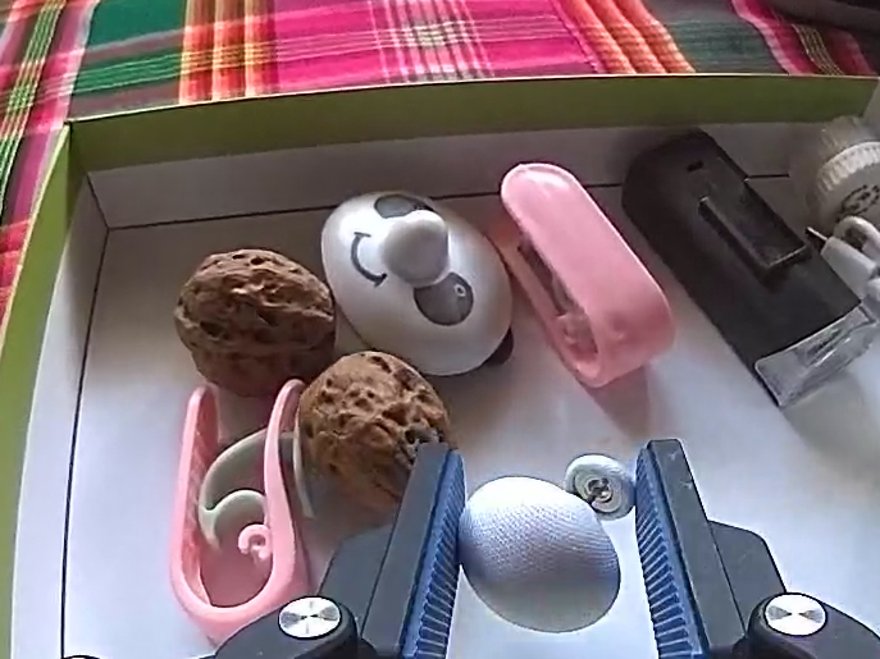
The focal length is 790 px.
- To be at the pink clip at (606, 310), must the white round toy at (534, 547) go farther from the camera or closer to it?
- Farther.
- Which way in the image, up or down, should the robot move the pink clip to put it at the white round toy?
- Down.
